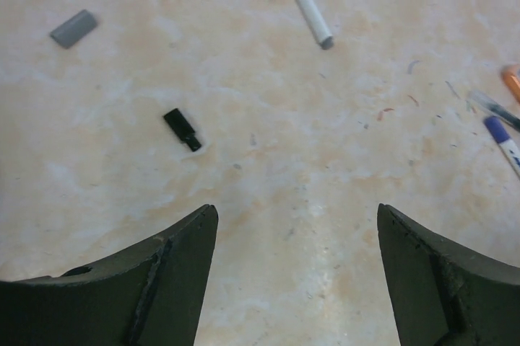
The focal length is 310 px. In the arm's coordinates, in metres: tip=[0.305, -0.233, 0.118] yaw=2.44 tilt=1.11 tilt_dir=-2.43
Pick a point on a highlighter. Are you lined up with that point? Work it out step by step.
Highlighter: pixel (516, 77)
Where the gripper would land if it went straight down: (257, 225)
Error right in the image ≈ 0.286 m
Error up in the image ≈ 0.168 m
Image right, in the arm's axes = (cos(yaw), sin(yaw)) = (cos(2.44), sin(2.44)) = (-0.764, 0.645)
Image up, in the arm's axes = (-sin(yaw), cos(yaw)) = (-0.645, -0.764)
Move = error right * image right + error up * image up = 0.286 * (-0.764, 0.645) + 0.168 * (-0.645, -0.764) = (-0.327, 0.056) m
Goal = tip + move = (0.305, -0.233) + (-0.327, 0.056) = (-0.022, -0.177) m
Length of the move = sqrt((-0.327)^2 + 0.056^2) = 0.332 m
Lined up (within 0.02 m)? 0.332 >= 0.02, so no
